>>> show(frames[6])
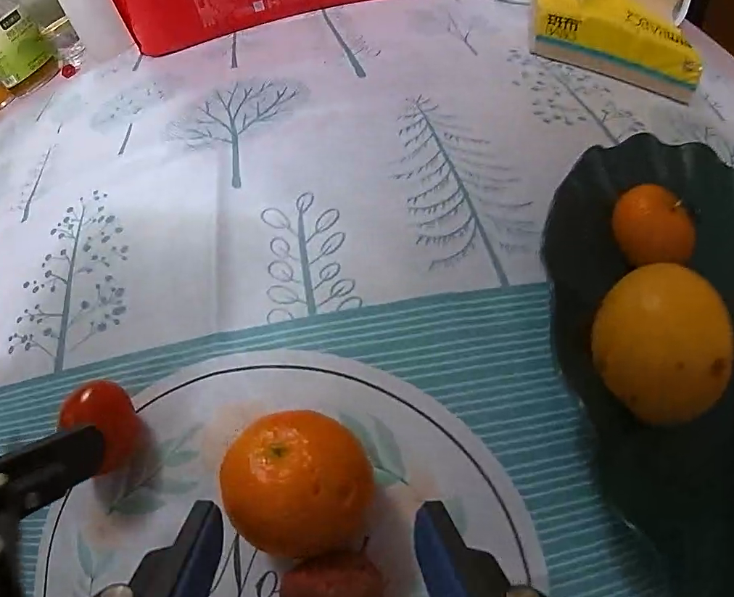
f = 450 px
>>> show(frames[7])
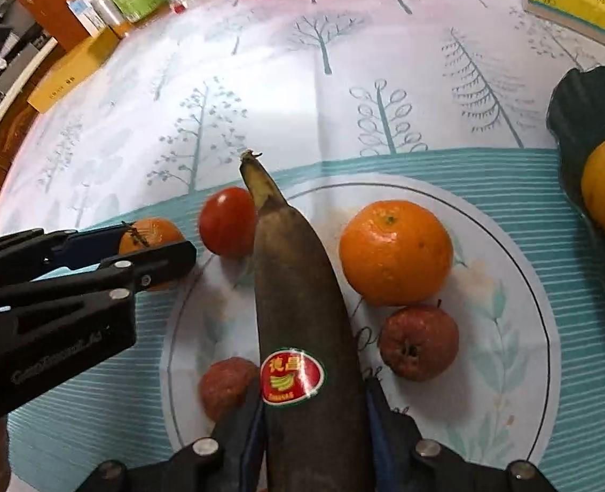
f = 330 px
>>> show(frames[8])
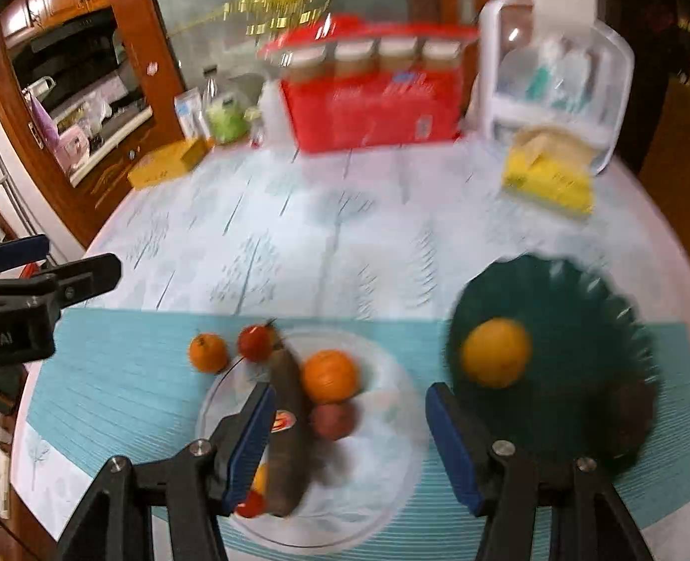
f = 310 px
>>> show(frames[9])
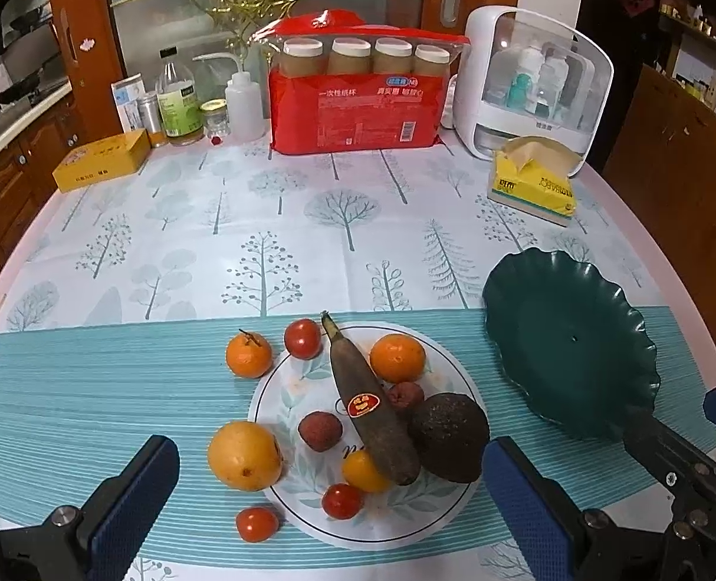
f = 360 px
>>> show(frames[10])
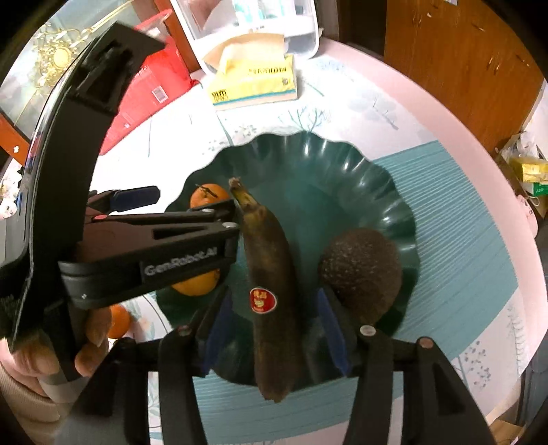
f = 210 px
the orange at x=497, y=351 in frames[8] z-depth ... 19.6 cm
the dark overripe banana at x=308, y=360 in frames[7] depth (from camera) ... 9.2 cm
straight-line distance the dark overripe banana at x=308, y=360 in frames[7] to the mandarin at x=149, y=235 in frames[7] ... 10.8 cm
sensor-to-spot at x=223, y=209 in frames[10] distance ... 14.3 cm
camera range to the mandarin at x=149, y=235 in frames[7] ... 15.3 cm
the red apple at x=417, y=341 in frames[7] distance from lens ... 10.8 cm
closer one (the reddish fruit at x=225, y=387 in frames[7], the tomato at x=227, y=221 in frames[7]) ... the reddish fruit
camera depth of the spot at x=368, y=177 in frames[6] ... 21.8 cm
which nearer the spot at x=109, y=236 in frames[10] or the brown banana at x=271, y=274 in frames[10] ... the spot at x=109, y=236 in frames[10]
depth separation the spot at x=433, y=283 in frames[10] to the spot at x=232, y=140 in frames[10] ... 10.7 cm
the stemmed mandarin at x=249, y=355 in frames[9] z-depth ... 28.1 cm
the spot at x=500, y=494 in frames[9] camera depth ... 9.0 cm
